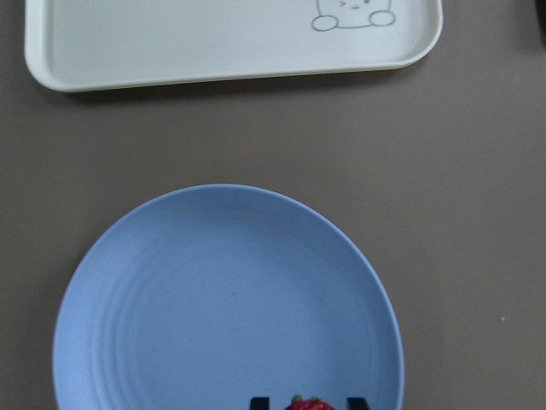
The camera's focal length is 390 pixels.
Q: Compute the depth of the spot at pixel [80, 179] in camera coordinates. Tell me briefly.
A: The camera sees the spot at pixel [80, 179] at a depth of 11.7 inches.
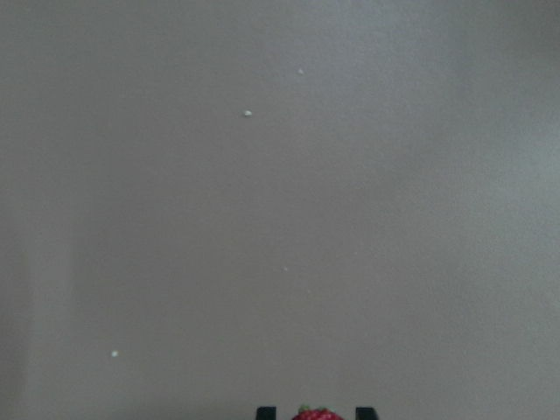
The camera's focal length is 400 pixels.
Q: Compute the depth of the spot at pixel [217, 133] in camera coordinates. Tell me briefly.
A: The camera sees the spot at pixel [217, 133] at a depth of 7.3 inches.
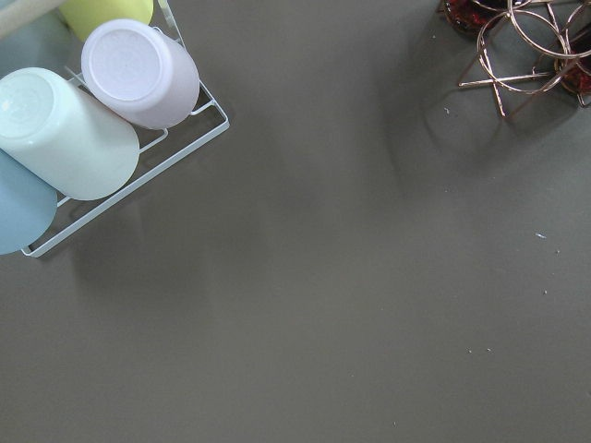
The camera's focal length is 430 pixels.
Q: Compute the depth of the spot at pixel [359, 365] in camera coordinates. Tell me briefly.
A: The camera sees the spot at pixel [359, 365] at a depth of 15.5 inches.
